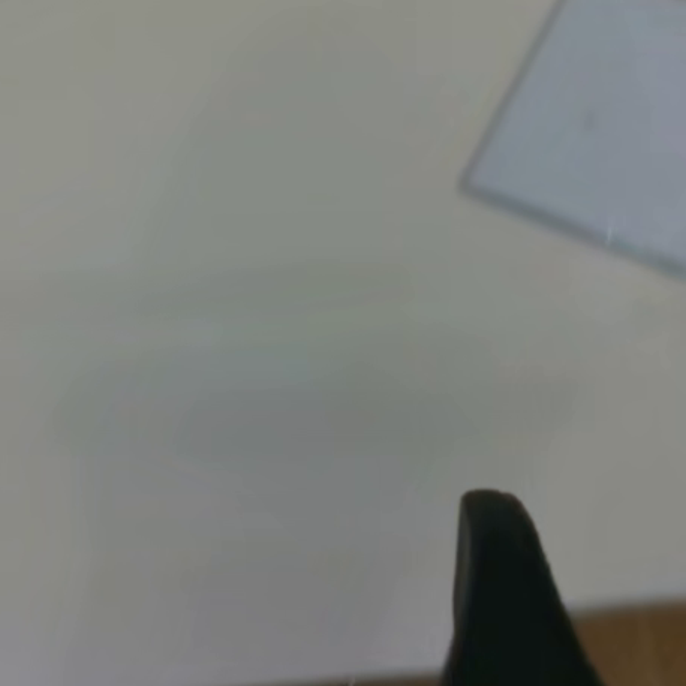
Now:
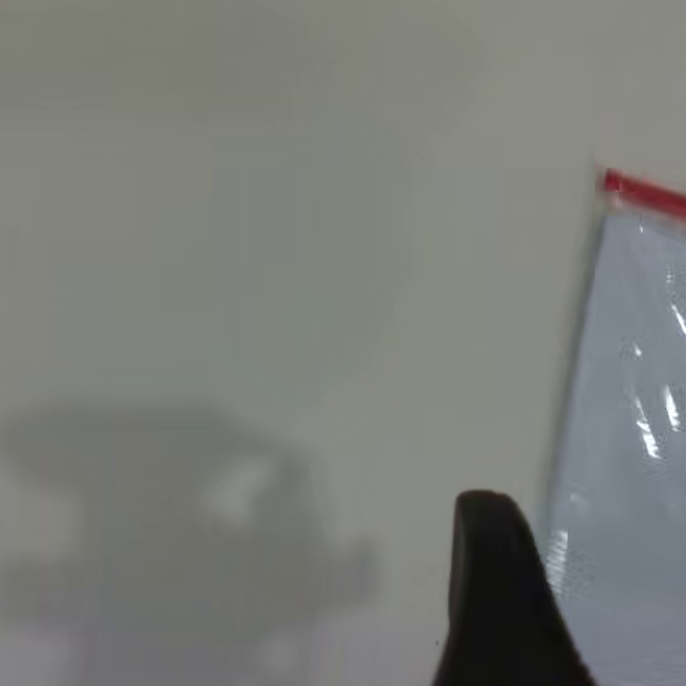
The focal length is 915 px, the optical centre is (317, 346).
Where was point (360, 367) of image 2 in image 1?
[424, 203]
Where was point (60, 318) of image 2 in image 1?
[208, 192]
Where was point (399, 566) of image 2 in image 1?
[471, 327]
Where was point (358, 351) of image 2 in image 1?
[422, 193]
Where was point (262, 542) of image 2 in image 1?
[364, 317]
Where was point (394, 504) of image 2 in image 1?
[462, 286]
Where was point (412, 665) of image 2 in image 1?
[491, 392]
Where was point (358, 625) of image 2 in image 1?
[444, 367]
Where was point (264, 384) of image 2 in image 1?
[354, 219]
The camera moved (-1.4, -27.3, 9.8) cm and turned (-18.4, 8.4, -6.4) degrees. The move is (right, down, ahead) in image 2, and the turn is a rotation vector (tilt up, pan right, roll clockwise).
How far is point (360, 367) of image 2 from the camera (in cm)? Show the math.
Match in image 1: (424, 203)
Lens distortion: small
Corrected for the turn = (424, 203) rotated by (18.4, -8.4, 6.4) degrees = (327, -116)
Disparity in y = -116 − 367 = -483 px
Pixels from centre = -116 − 346 = -462 px
Depth = (focal length × move down − pixels from centre × move ahead) ÷ disparity = (915 × (-27.3) − (-462) × 9.8) ÷ (-483) = (-24979.5 − (-4527.6)) ÷ (-483) = -20451.9 ÷ (-483) = 42.3 cm
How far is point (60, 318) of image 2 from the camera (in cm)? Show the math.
Match in image 1: (208, 192)
Lens distortion: small
Corrected for the turn = (208, 192) rotated by (18.4, -8.4, 6.4) degrees = (85, -172)
Disparity in y = -172 − 318 = -490 px
Pixels from centre = -172 − 346 = -518 px
Depth = (focal length × move down − pixels from centre × move ahead) ÷ disparity = (915 × (-27.3) − (-518) × 9.8) ÷ (-490) = (-24979.5 − (-5076.4)) ÷ (-490) = -19903.1 ÷ (-490) = 40.6 cm
